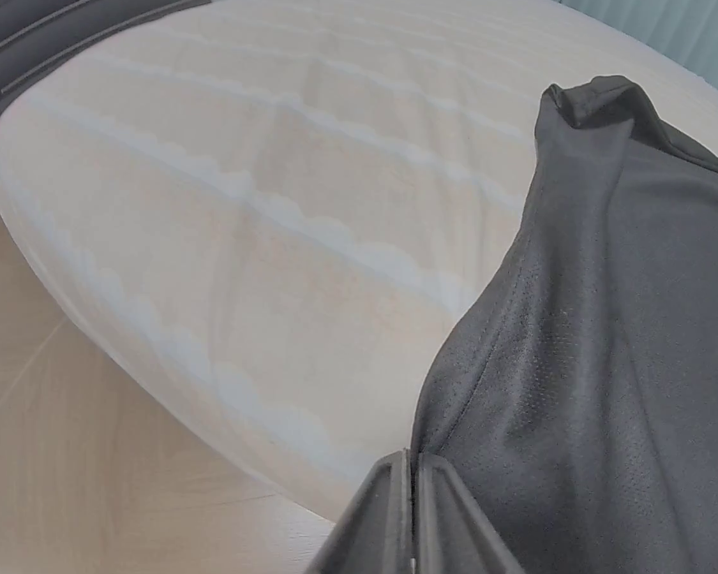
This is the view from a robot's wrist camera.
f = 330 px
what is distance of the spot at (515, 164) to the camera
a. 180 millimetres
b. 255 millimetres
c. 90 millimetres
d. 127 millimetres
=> a
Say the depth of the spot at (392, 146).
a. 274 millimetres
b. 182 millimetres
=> b
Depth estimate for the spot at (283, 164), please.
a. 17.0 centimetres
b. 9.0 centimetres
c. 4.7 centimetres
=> a
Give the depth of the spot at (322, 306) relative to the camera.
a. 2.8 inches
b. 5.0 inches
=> b
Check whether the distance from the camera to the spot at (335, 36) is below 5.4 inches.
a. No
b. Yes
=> a
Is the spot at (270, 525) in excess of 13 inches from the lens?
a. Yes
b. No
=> a
